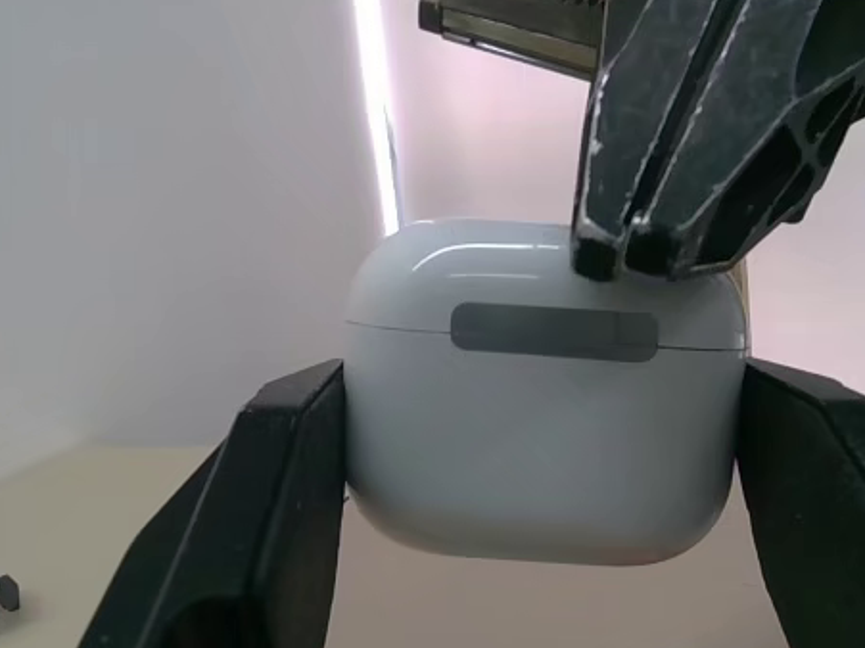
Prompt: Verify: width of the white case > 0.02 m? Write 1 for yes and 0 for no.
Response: 1

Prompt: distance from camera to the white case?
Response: 0.089 m from the camera.

